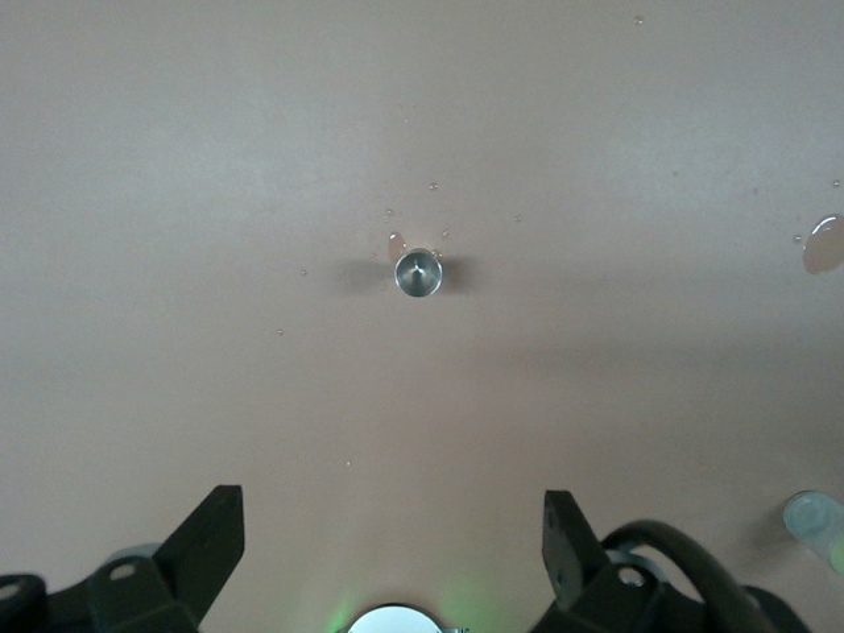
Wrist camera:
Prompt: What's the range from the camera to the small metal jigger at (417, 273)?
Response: approximately 52.9 centimeters

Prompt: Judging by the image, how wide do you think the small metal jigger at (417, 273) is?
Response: approximately 4.9 centimeters

